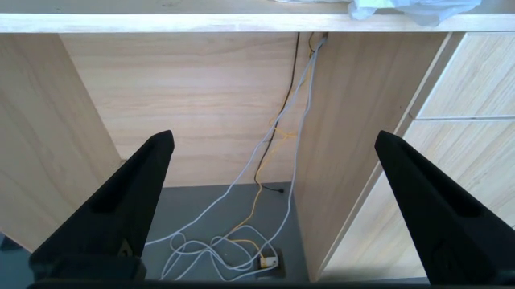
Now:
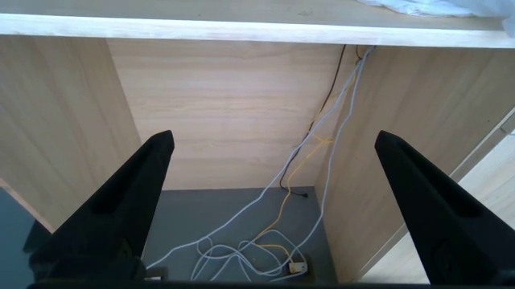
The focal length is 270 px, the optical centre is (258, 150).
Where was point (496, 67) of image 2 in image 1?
[404, 54]
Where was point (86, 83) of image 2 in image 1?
[37, 83]
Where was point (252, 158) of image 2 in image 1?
[224, 154]
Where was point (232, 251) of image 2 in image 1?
[204, 247]
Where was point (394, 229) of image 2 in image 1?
[342, 221]
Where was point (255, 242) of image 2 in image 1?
[228, 237]
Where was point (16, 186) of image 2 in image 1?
out of view
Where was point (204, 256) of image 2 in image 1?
[176, 252]
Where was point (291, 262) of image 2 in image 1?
[261, 256]
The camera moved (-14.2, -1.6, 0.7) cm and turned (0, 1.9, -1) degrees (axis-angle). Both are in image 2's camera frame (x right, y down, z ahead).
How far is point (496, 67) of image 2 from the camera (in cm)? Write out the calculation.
In image 1: (404, 54)
Lens distortion: small
Without the rotation = (404, 54) rotated by (0, -1.9, 1) degrees = (394, 58)
Disparity in x = 394 - 496 = -102 px
Pixels from centre = 394 - 258 = 136 px
Depth = (focal length × move right - pixels from centre × move ahead) / disparity = (270 × (-14.2) - 136 × 0.7) / (-102) = (-3834 - 95.2) / (-102) = -3929.2 / (-102) = 38.5 cm
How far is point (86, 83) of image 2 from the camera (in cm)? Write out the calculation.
In image 1: (37, 83)
Lens distortion: small
Without the rotation = (37, 83) rotated by (0, -1.9, 1) degrees = (23, 77)
Disparity in x = 23 - 86 = -63 px
Pixels from centre = 23 - 258 = -235 px
Depth = (focal length × move right - pixels from centre × move ahead) / disparity = (270 × (-14.2) - (-235) × 0.7) / (-63) = (-3834 - (-164.5)) / (-63) = -3669.5 / (-63) = 58.2 cm
